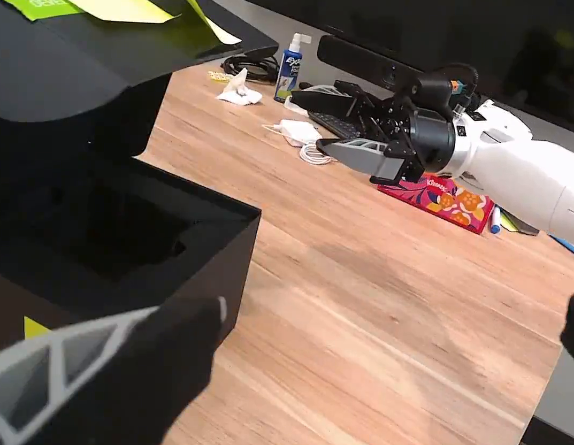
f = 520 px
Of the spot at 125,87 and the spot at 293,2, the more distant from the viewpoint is the spot at 293,2.
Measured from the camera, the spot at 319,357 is 59.9 centimeters away.
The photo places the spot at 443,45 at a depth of 117.8 centimeters.
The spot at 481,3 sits 109.1 centimeters from the camera.
